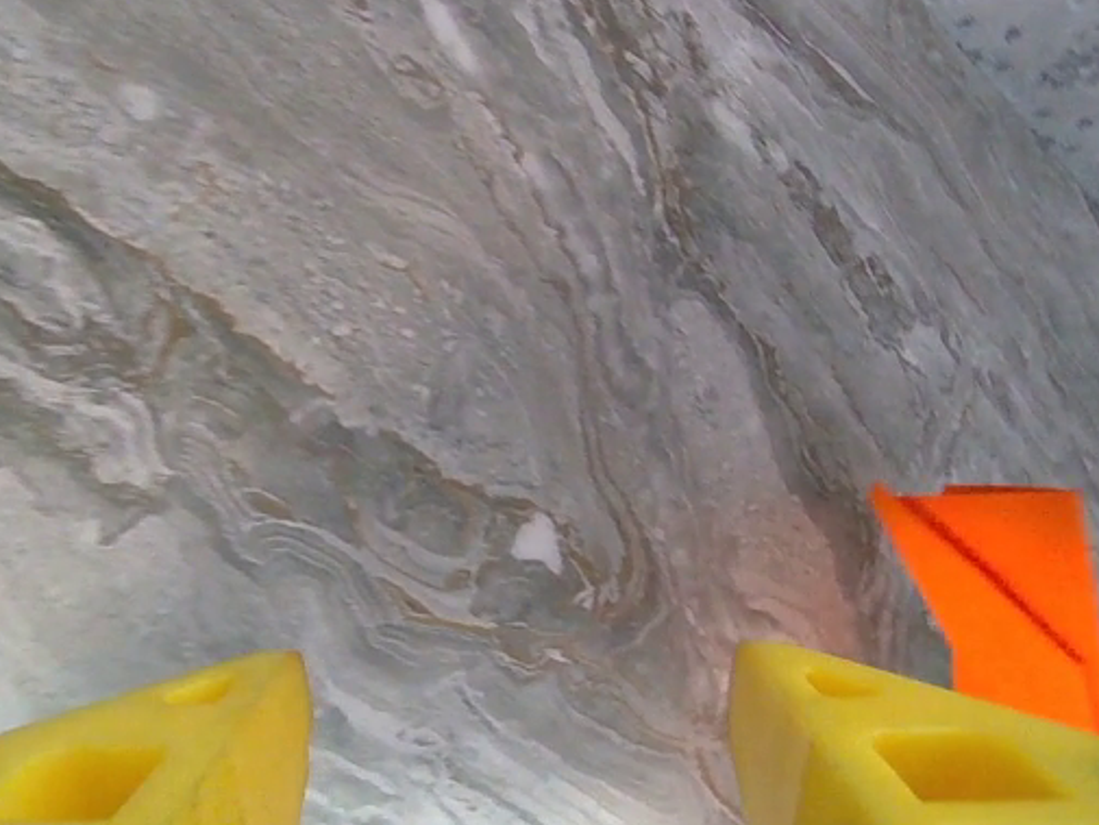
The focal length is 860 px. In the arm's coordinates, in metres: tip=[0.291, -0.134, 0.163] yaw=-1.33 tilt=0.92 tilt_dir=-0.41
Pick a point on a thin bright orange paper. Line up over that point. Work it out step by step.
Thin bright orange paper: pixel (1026, 593)
Where the gripper would land: (135, 629)
Gap right in the image ≈ 0.288 m
Gap up in the image ≈ 0.006 m
Image right, in the arm's axes = (cos(yaw), sin(yaw)) = (cos(-1.33), sin(-1.33)) = (0.238, -0.971)
Image up, in the arm's axes = (-sin(yaw), cos(yaw)) = (0.971, 0.238)
Move = gap right × image right + gap up × image up = 0.288 × (0.238, -0.971) + 0.006 × (0.971, 0.238) = (0.074, -0.278) m
Goal = tip + move = (0.291, -0.134) + (0.074, -0.278) = (0.365, -0.412) m
Length of the move = √(0.074² + (-0.278)²) = 0.288 m
Lined up before moving (within 0.02 m)? 0.288 ≥ 0.02, so no
